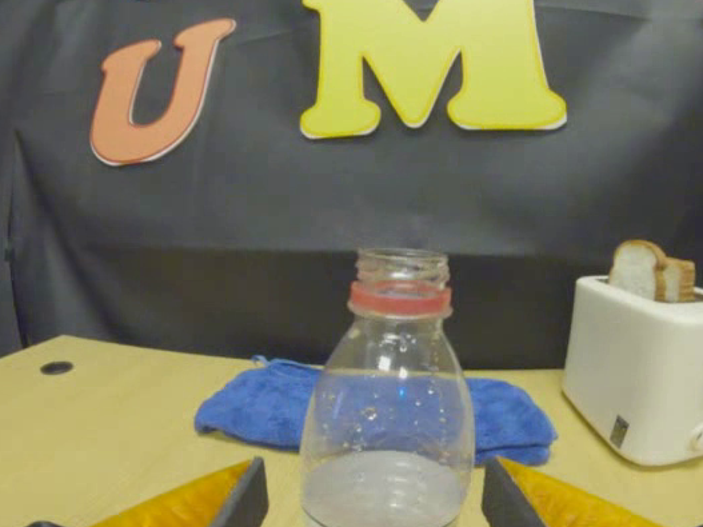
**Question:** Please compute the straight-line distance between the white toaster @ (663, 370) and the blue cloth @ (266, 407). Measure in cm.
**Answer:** 36.1cm

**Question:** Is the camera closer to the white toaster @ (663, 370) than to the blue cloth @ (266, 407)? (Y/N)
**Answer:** Y

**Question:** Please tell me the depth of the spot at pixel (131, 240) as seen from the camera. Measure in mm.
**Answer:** 689mm

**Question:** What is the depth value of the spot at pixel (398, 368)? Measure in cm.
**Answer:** 12.2cm

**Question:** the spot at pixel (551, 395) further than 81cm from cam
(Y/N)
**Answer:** N

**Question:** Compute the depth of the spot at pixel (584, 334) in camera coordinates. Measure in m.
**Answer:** 0.412m

